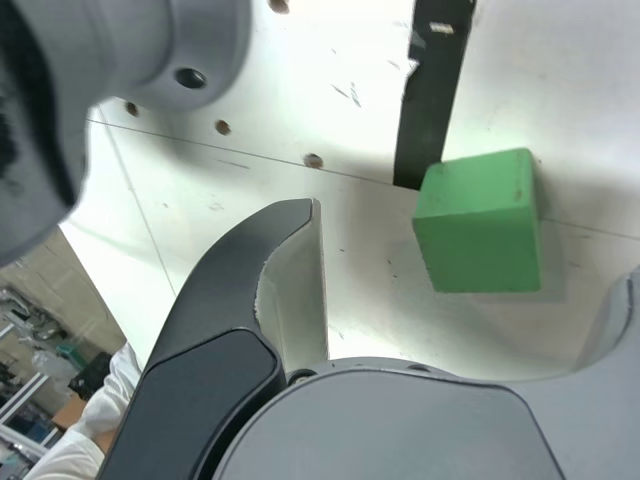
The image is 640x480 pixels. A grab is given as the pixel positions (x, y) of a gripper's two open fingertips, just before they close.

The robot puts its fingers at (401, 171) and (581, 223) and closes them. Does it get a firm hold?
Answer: Yes

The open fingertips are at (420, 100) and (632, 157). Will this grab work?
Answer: No

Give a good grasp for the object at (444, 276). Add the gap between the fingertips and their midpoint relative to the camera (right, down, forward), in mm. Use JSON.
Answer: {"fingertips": [[410, 216], [571, 198]], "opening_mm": 63, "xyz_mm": [70, -13, 164]}

